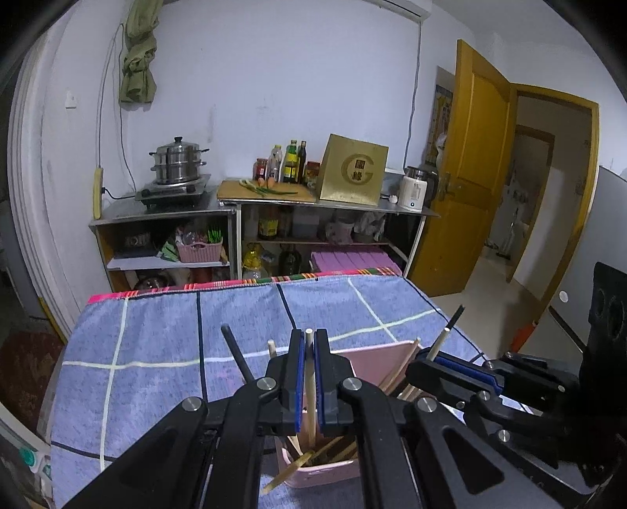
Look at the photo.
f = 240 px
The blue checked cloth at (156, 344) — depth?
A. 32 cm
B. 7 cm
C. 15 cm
A
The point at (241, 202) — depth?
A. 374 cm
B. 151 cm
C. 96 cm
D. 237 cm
C
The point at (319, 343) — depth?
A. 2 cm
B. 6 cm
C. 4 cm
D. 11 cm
D
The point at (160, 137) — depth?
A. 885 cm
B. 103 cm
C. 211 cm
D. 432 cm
B
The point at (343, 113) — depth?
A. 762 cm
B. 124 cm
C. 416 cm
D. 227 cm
B
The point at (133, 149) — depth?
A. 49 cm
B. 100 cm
B
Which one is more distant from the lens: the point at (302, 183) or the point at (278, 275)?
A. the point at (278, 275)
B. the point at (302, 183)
A
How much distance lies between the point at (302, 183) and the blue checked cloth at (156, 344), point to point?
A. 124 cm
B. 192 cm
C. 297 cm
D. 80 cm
A
